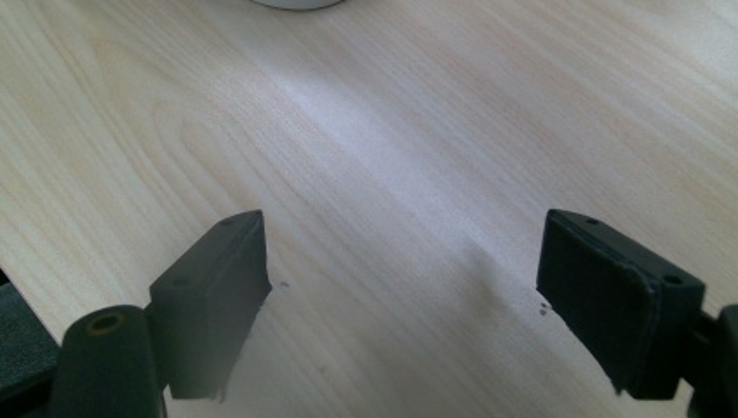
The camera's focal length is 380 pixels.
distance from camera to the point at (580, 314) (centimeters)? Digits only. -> 8.0
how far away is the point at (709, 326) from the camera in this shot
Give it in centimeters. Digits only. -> 6.2
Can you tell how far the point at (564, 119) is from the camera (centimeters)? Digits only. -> 13.6
